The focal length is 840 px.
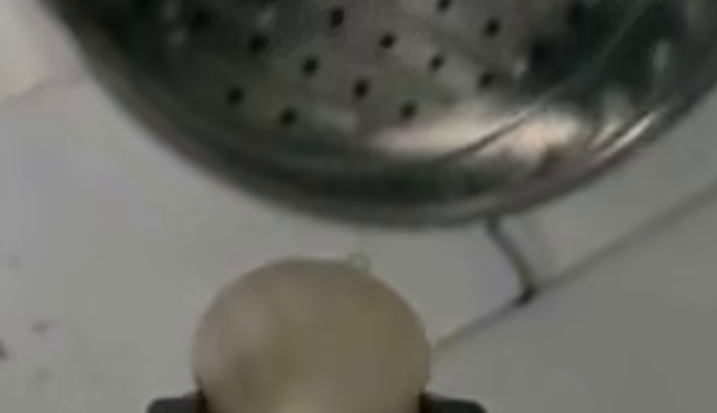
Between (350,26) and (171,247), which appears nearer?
(350,26)

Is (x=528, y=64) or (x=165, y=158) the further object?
(x=165, y=158)

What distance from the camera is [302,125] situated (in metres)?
0.360

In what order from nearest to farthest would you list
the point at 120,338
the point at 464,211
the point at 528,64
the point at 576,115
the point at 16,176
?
the point at 464,211 → the point at 576,115 → the point at 528,64 → the point at 16,176 → the point at 120,338

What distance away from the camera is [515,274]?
0.583 metres

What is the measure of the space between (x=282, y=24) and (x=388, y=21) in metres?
0.046

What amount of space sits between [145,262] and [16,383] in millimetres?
113

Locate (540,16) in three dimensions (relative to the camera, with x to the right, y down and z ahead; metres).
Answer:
(0.078, -0.083, 0.377)

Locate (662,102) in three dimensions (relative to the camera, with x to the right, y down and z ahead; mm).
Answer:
(111, -38, 324)

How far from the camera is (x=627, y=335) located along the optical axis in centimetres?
62.3

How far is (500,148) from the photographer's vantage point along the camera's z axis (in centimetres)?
35.2

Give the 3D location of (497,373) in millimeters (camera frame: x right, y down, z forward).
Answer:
(96, 117, 599)

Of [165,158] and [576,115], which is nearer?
[576,115]

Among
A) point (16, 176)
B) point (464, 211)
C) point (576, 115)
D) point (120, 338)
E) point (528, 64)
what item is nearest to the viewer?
point (464, 211)

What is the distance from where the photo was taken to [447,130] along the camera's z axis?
1.234ft

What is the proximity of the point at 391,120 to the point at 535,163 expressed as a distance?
73 millimetres

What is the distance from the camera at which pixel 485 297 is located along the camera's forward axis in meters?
0.581

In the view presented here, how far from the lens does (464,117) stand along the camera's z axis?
378mm

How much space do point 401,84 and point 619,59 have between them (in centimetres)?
9.1

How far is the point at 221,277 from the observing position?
0.525 m

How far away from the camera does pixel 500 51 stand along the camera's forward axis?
0.376 meters

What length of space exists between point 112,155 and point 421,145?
0.674ft

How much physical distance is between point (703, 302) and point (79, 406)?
445 mm
